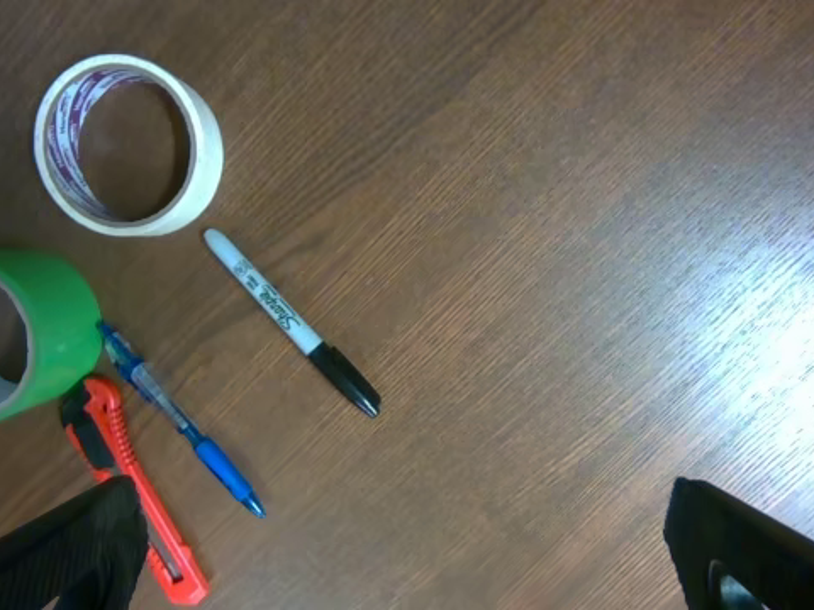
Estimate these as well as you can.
how wide would u say the white tape at [100, 73] is
(in centimetres)
Approximately 9.4 cm.
